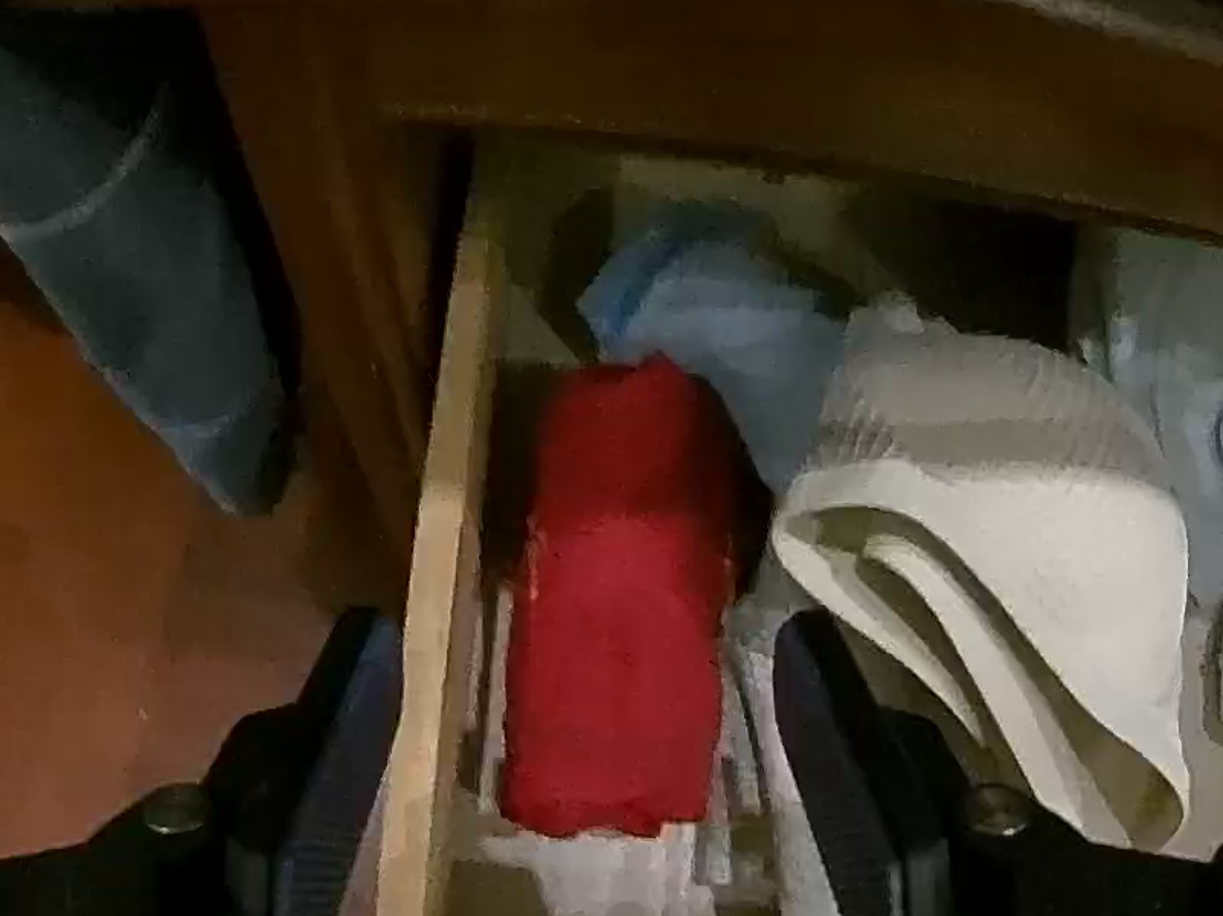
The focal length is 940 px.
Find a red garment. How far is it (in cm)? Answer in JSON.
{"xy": [638, 470], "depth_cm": 23.7}
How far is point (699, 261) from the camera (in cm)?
28.8
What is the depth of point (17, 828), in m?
0.468
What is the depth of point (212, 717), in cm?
51.5
